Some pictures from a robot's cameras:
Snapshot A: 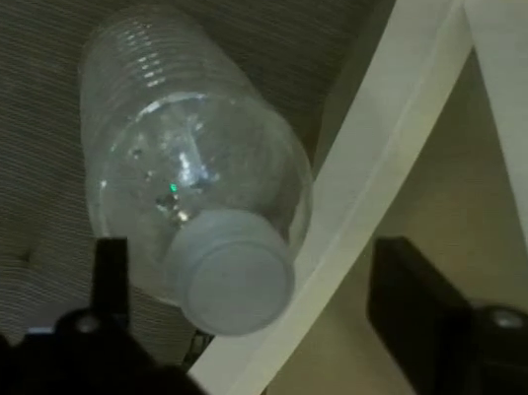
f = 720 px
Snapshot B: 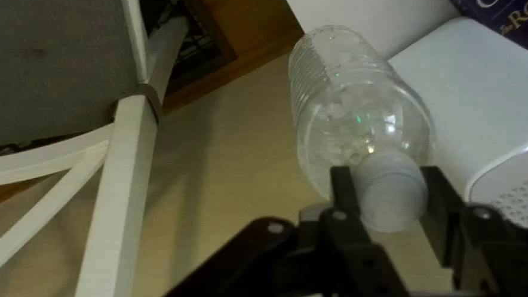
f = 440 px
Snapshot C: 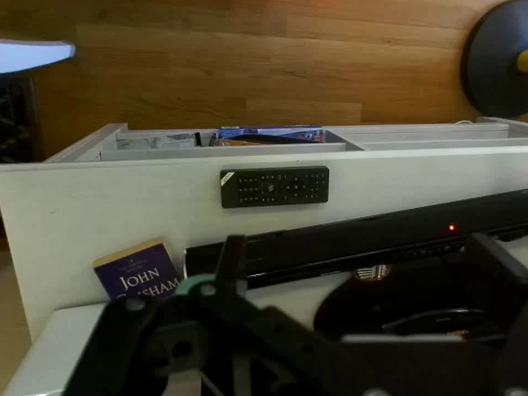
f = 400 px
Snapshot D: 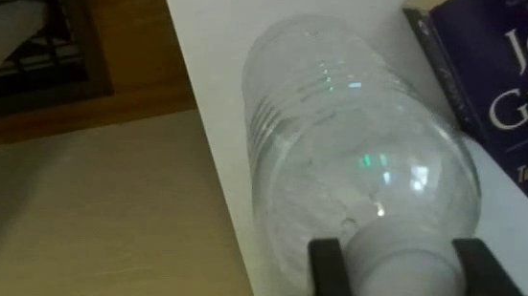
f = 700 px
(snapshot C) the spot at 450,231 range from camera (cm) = 60.7
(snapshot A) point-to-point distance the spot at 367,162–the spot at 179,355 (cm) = 17.8
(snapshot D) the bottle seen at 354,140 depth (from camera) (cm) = 19.0
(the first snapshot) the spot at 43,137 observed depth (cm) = 33.9
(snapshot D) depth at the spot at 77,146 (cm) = 96.4
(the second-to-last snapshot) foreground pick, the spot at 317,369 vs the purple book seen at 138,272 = spot at 317,369
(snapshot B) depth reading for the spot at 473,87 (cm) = 29.2
